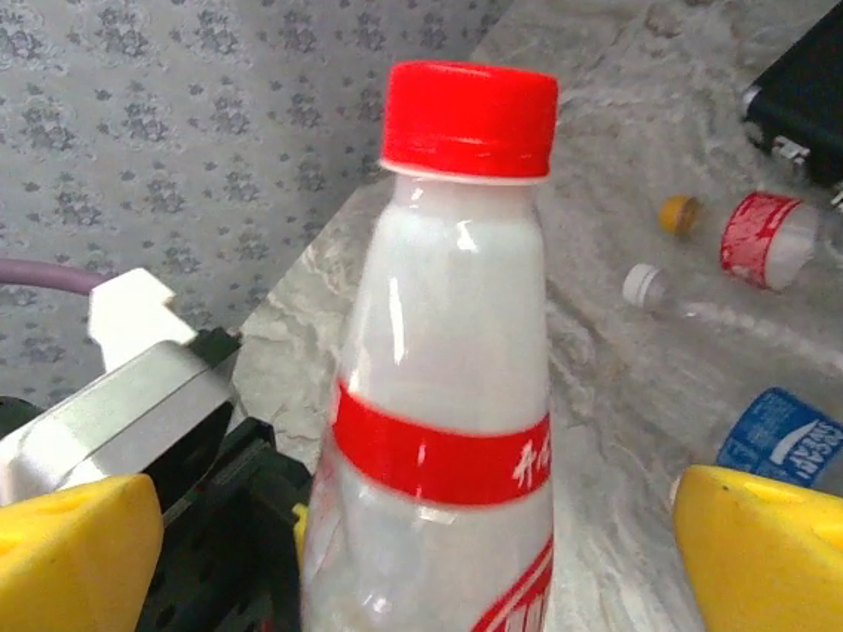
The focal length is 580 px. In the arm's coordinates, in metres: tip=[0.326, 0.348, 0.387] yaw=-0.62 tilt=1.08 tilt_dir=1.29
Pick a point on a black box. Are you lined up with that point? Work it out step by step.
Black box: pixel (825, 85)
Where the gripper would land if lowered vertically: (475, 514)
Offset right in the image ≈ 0.145 m
Offset up in the image ≈ 0.284 m
Image right, in the arm's axes = (cos(yaw), sin(yaw)) = (cos(-0.62), sin(-0.62)) = (0.814, -0.581)
Image up, in the arm's axes = (-sin(yaw), cos(yaw)) = (0.581, 0.814)
Move = offset right × image right + offset up × image up = 0.145 × (0.814, -0.581) + 0.284 × (0.581, 0.814) = (0.283, 0.147) m
Goal = tip + move = (0.326, 0.348) + (0.283, 0.147) = (0.609, 0.495) m
Distance to move = √(0.283² + 0.147²) = 0.319 m
Lined up (within 0.02 m)? 0.319 ≥ 0.02, so no
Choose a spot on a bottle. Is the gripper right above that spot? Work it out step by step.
Bottle: pixel (447, 383)
Where the gripper would land if lowered vertically: (475, 514)
Offset right in the image ≈ 0.004 m
Offset up in the image ≈ 0.020 m
Image right, in the arm's axes = (cos(yaw), sin(yaw)) = (cos(-0.62), sin(-0.62)) = (0.814, -0.581)
Image up, in the arm's axes = (-sin(yaw), cos(yaw)) = (0.581, 0.814)
Move = offset right × image right + offset up × image up = 0.004 × (0.814, -0.581) + 0.020 × (0.581, 0.814) = (0.015, 0.014) m
Goal = tip + move = (0.326, 0.348) + (0.015, 0.014) = (0.341, 0.362) m
Distance to move = √(0.015² + 0.014²) = 0.021 m
Lined up (within 0.02 m)? 0.021 ≥ 0.02, so no
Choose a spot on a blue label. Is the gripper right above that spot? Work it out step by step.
Blue label: pixel (782, 435)
Where the gripper would land if lowered vertically: (475, 514)
Offset right in the image ≈ 0.052 m
Offset up in the image ≈ 0.069 m
Image right, in the arm's axes = (cos(yaw), sin(yaw)) = (cos(-0.62), sin(-0.62)) = (0.814, -0.581)
Image up, in the arm's axes = (-sin(yaw), cos(yaw)) = (0.581, 0.814)
Move = offset right × image right + offset up × image up = 0.052 × (0.814, -0.581) + 0.069 × (0.581, 0.814) = (0.082, 0.026) m
Goal = tip + move = (0.326, 0.348) + (0.082, 0.026) = (0.408, 0.374) m
Distance to move = √(0.082² + 0.026²) = 0.086 m
Lined up (within 0.02 m)? 0.086 ≥ 0.02, so no
